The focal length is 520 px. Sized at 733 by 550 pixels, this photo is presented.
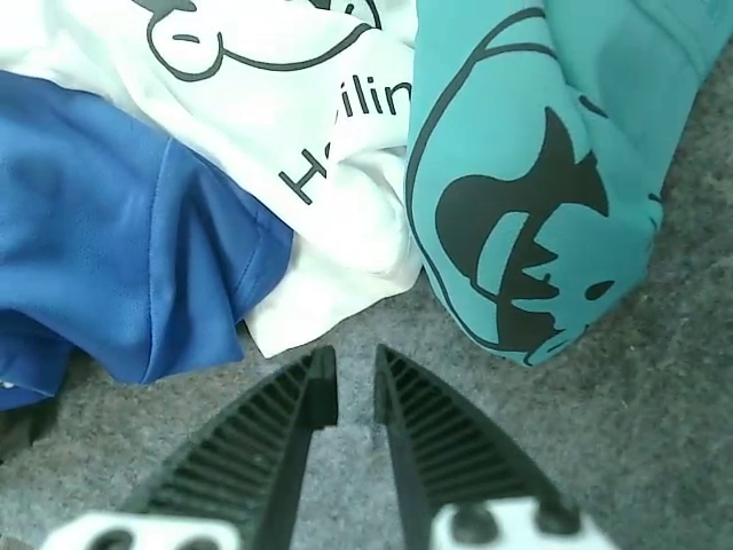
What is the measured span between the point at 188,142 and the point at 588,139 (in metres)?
0.138

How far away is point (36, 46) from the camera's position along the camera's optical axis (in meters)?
0.166

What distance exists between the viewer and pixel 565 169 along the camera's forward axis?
144 millimetres

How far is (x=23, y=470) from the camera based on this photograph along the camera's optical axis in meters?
0.263

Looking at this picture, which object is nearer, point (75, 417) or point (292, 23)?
point (292, 23)

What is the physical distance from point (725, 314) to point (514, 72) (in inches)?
6.40

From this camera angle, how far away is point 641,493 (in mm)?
242

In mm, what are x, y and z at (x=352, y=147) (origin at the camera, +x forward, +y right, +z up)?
(194, -5, 48)

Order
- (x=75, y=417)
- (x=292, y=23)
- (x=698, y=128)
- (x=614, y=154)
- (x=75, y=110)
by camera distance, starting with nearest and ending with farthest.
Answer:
(x=614, y=154) → (x=75, y=110) → (x=292, y=23) → (x=698, y=128) → (x=75, y=417)

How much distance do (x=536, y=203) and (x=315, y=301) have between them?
0.113 m

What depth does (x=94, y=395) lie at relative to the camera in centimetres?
25.7

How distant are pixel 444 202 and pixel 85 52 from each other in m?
0.132

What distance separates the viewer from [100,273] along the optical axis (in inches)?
7.46

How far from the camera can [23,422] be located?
240 millimetres

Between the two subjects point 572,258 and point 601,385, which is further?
point 601,385

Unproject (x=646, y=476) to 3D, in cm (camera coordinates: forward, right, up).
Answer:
(24.1, 13.1, -9.3)

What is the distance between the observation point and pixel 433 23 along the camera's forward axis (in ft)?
0.545

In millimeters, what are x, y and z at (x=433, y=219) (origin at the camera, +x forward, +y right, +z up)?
(179, 24, 20)

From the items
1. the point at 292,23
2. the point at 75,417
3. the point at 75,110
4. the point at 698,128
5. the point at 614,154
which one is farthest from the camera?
the point at 75,417

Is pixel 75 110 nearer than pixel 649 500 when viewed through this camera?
Yes

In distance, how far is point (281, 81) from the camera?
0.201 m

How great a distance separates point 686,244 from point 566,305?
97 mm

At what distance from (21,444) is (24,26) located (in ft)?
0.620
